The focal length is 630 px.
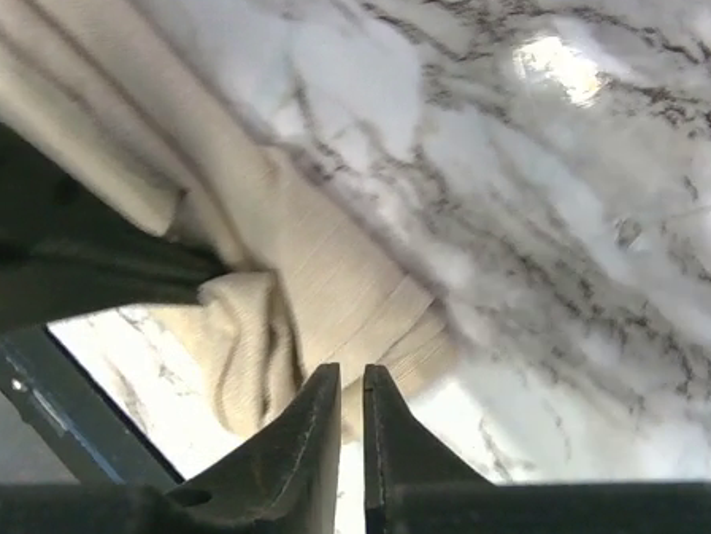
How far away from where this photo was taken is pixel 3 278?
0.125 metres

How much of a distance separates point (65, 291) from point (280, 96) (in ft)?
0.251

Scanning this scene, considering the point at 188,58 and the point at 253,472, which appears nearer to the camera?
the point at 253,472

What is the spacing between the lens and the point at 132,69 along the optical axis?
0.199m

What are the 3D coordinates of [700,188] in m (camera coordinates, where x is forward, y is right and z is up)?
(0.120, 0.067, 0.015)

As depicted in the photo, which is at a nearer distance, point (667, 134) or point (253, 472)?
point (253, 472)

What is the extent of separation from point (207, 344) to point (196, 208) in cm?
4.5

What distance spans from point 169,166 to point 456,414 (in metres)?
0.118

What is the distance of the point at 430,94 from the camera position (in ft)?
0.484

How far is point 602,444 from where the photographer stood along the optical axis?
6.26 inches

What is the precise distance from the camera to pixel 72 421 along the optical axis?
1.334ft

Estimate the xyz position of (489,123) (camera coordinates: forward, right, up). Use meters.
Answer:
(0.141, 0.030, 0.032)

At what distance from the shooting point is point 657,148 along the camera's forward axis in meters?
0.121

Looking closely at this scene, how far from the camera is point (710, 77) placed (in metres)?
0.111

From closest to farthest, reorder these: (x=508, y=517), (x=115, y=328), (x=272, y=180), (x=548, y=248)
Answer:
(x=508, y=517) < (x=548, y=248) < (x=272, y=180) < (x=115, y=328)

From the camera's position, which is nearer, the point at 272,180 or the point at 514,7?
the point at 514,7

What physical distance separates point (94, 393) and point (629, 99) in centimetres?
33.5

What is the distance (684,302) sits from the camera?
0.130 metres

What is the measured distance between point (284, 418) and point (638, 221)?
84 mm

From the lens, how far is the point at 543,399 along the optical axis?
16.5cm

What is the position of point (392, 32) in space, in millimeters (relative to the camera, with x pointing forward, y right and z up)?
(147, 9, 54)

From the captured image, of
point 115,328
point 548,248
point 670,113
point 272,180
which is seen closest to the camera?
point 670,113
